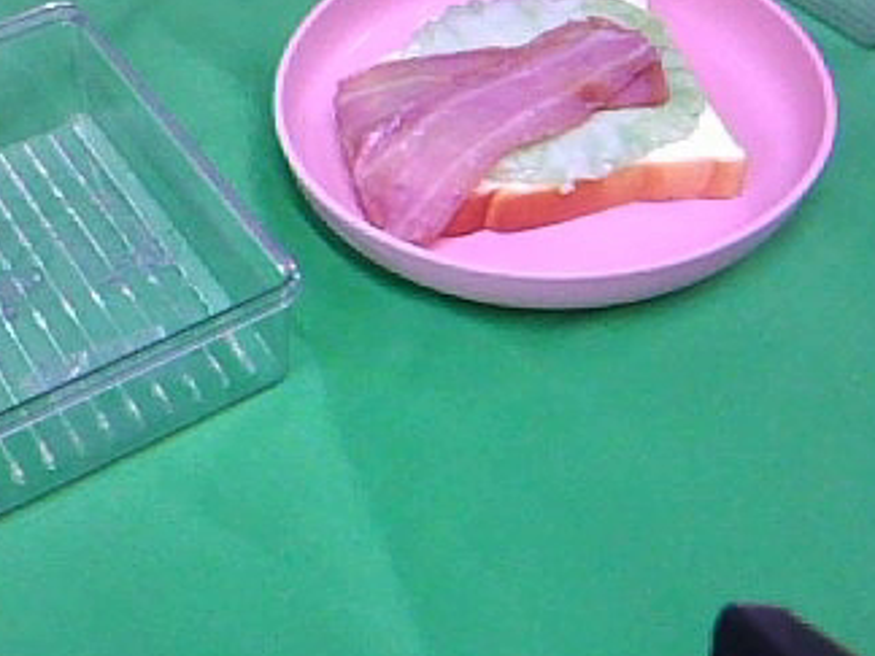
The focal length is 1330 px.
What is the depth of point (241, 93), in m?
0.568
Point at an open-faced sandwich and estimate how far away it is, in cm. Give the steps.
Pixel: (536, 106)
Opposite edges: (340, 139), (697, 83)
Apparent size = √((697 − 340)² + (139 − 83)²) = 361 px
True size ≈ 13.9 cm
Depth = focal length × true size ÷ apparent size = 1330 × 13.9 ÷ 361 = 51.2 cm
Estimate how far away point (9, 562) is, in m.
0.420
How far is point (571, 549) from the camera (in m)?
0.412
